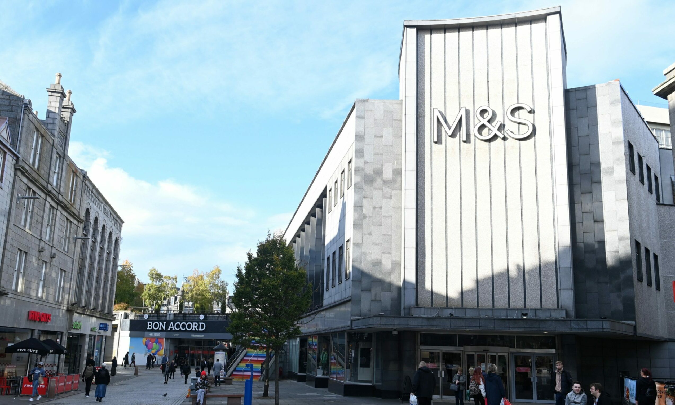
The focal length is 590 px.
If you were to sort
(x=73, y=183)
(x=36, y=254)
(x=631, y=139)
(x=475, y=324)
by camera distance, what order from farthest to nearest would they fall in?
(x=73, y=183) > (x=36, y=254) > (x=631, y=139) > (x=475, y=324)

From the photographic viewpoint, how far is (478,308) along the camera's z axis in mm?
27000

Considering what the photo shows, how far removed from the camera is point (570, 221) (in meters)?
27.4

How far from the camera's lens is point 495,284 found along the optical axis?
27.2 meters

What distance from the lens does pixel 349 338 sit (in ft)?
101

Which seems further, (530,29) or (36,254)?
(36,254)

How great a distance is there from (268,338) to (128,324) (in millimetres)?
50618

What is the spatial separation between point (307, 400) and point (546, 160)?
52.1 ft

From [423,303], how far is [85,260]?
32203mm

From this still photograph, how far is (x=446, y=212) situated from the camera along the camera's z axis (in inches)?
1118

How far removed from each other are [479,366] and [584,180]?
417 inches

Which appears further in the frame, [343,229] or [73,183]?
[73,183]

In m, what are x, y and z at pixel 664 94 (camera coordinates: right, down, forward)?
(10.02, -3.30, 18.12)

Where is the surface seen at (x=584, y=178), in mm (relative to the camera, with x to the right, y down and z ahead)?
(11688, -1129, 27969)

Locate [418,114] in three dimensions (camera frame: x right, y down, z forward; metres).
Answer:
(4.06, -4.43, 29.59)

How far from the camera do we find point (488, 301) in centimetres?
2709

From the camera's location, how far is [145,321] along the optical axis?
233 ft

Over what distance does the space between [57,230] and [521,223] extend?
29.5 metres

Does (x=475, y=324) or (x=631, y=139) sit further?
(x=631, y=139)

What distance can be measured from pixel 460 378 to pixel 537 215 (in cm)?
905

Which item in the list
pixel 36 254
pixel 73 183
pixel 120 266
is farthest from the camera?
pixel 120 266

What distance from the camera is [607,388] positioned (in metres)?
29.5

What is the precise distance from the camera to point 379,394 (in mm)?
28078
